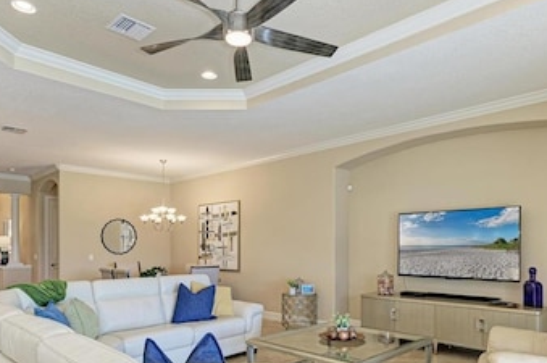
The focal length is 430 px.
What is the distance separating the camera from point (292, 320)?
5.78 metres

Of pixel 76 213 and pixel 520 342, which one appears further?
pixel 76 213

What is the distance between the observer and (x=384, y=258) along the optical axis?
5.72 meters

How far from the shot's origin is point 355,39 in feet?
11.9

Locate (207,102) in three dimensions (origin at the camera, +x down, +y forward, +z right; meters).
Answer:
(-0.82, 4.87, -0.71)

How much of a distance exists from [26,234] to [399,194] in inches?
324

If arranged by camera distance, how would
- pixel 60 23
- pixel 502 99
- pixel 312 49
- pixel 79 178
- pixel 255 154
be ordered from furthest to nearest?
1. pixel 79 178
2. pixel 255 154
3. pixel 502 99
4. pixel 60 23
5. pixel 312 49

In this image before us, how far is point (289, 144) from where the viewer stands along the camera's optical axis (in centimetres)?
633

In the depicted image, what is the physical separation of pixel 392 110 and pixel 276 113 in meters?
1.28

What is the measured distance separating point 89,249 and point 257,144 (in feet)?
13.7

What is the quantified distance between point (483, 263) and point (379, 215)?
155 centimetres

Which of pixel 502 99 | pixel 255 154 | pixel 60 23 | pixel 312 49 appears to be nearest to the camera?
pixel 312 49

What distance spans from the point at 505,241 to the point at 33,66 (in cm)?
494

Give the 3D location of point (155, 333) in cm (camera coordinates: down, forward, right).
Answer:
(143, 385, -110)

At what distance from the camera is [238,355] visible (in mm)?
4487

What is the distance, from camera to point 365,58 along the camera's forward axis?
12.1ft

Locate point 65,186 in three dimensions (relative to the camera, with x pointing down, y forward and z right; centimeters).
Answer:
(15, 798, -378)

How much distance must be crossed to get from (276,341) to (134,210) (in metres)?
6.06

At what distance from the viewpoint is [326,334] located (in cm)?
365

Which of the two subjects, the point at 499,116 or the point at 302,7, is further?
the point at 499,116

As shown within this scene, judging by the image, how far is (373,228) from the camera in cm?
592

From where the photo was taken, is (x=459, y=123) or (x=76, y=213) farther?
(x=76, y=213)

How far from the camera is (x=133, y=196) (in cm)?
884
